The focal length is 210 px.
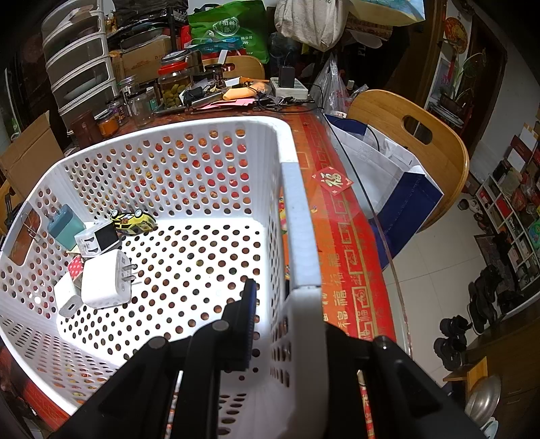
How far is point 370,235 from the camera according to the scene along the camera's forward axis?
0.797 ft

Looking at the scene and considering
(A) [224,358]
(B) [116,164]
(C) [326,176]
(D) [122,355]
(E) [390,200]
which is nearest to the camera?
(A) [224,358]

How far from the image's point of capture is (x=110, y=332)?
0.494 feet

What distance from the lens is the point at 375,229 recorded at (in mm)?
249

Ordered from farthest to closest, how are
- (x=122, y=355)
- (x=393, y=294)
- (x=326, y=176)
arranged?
1. (x=326, y=176)
2. (x=393, y=294)
3. (x=122, y=355)

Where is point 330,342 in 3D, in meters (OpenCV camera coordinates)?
(0.025, 0.044, 0.072)

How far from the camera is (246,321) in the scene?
85 millimetres

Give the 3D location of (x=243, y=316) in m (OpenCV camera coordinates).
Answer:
(-0.011, 0.038, 0.088)

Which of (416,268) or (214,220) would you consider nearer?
(214,220)

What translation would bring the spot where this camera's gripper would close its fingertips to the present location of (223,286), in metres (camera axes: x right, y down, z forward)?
(-0.044, 0.014, 0.060)

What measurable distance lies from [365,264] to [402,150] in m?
0.395

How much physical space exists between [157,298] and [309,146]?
1.134ft

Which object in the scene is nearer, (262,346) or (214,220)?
(262,346)

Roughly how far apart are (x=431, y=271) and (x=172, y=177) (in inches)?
57.96

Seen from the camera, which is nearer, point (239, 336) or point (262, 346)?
point (239, 336)

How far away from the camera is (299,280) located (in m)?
0.072

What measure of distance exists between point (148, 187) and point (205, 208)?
7.1 cm

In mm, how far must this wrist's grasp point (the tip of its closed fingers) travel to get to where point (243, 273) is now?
73

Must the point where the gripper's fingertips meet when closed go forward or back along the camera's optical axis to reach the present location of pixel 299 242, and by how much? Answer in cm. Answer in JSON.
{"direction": "back", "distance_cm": 4.9}

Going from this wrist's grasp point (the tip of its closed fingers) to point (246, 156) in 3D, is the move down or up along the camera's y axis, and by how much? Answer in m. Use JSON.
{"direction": "up", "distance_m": 0.104}

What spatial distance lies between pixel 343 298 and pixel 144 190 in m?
0.245

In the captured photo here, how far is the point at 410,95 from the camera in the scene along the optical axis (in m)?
1.205

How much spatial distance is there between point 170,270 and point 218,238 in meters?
0.063

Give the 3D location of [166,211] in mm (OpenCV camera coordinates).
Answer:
(-123, -26, 227)

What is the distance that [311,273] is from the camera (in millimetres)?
73

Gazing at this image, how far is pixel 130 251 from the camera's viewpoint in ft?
0.688

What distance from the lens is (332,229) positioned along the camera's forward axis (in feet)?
0.807
